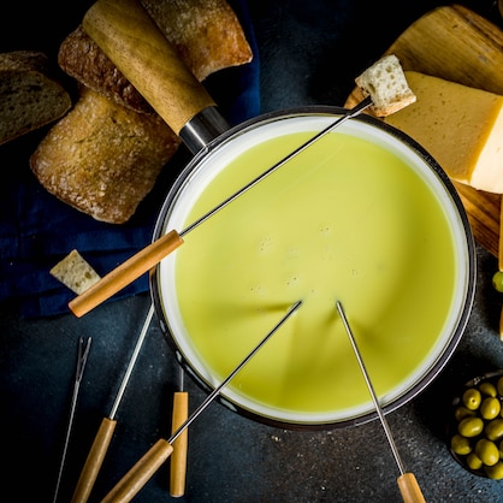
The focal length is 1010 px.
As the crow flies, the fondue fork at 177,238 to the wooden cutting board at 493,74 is twenty-nine centimetres.
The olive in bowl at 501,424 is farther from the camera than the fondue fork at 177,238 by seventeen centimetres.
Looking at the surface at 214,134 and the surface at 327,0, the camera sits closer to the surface at 214,134.
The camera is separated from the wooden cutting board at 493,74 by seventy-four centimetres.
